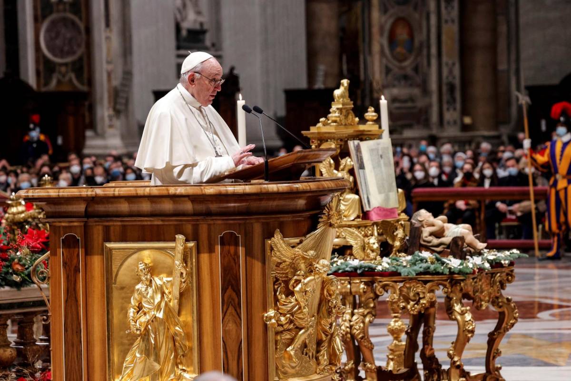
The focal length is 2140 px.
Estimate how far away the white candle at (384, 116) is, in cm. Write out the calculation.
Opposite edges: (382, 94), (386, 138)
Physical size across the line of sight ≈ 30.4 cm
Size in the image = √((386 − 382)² + (138 − 94)²) = 44 px
Distance from the camera = focal length × physical size / size in the image = 2140 × 30.4 / 44 = 1478.5 cm
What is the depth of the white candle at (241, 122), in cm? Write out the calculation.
Opposite edges: (240, 92), (242, 146)
Physical size across the line of sight ≈ 28.5 cm
Size in the image = √((242 − 240)² + (146 − 92)²) = 54 px
Distance from the camera = focal length × physical size / size in the image = 2140 × 28.5 / 54 = 1129.4 cm
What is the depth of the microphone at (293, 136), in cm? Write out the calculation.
Opposite edges: (252, 106), (310, 148)
Physical size across the line of sight ≈ 29.9 cm
Size in the image = √((310 − 252)² + (148 − 106)²) = 72 px
Distance from the camera = focal length × physical size / size in the image = 2140 × 29.9 / 72 = 888.7 cm
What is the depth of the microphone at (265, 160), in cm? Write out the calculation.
Opposite edges: (244, 104), (268, 180)
Physical size across the line of sight ≈ 32.0 cm
Size in the image = √((268 − 244)² + (180 − 104)²) = 80 px
Distance from the camera = focal length × physical size / size in the image = 2140 × 32.0 / 80 = 856.0 cm
